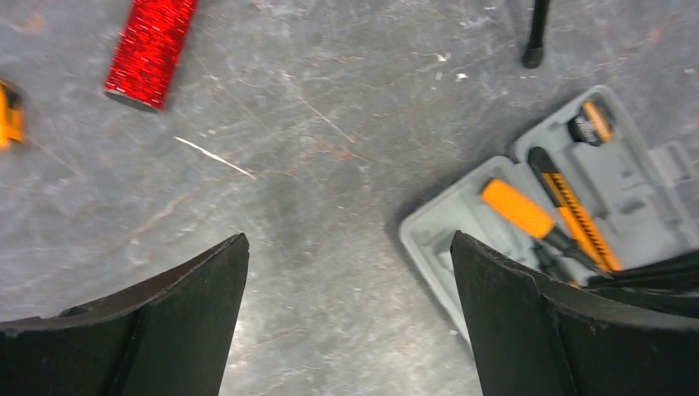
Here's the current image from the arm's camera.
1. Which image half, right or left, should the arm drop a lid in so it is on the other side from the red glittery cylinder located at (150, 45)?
right
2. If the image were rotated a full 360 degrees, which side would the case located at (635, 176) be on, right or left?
right
